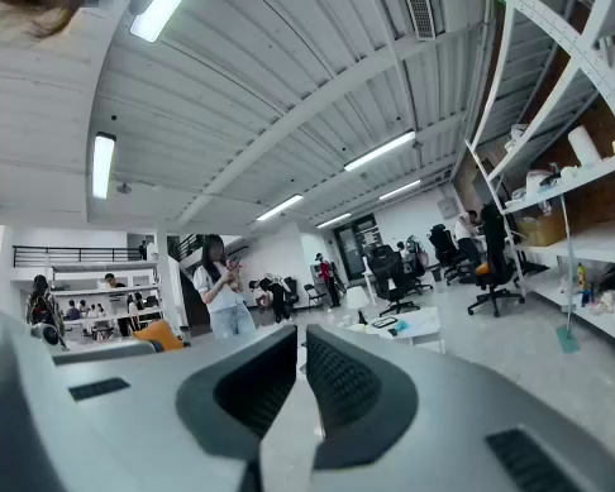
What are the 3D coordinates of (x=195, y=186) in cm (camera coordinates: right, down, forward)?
(-199.2, -103.8, 295.9)

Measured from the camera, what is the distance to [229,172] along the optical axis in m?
2.679

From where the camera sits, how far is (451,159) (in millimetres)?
4231

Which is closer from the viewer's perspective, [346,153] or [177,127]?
[177,127]

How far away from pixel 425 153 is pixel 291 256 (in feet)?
14.754

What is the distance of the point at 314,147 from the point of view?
2.884 metres

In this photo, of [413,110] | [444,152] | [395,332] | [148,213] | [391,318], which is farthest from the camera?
[444,152]

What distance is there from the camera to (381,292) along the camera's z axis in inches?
113.32

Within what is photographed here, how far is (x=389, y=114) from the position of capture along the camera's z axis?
2.435 metres

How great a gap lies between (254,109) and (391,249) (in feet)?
8.879

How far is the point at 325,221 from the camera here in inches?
228.29

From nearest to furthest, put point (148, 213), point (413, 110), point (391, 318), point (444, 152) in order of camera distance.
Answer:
1. point (391, 318)
2. point (413, 110)
3. point (148, 213)
4. point (444, 152)

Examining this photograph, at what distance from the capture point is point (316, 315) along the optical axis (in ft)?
16.188

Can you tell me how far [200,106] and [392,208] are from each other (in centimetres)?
535.9

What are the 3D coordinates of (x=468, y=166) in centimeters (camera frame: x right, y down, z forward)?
(399.0, -186.4, 364.3)

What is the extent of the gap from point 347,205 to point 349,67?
4245 millimetres

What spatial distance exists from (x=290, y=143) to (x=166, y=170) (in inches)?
76.80

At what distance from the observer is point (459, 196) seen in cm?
463.4

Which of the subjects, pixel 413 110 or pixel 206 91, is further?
pixel 413 110

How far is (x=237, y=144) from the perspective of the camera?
234.6cm

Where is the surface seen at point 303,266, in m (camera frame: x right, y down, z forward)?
(-0.121, 0.569, 5.305)

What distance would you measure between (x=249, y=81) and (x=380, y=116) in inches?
79.32

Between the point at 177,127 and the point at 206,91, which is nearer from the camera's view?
the point at 206,91
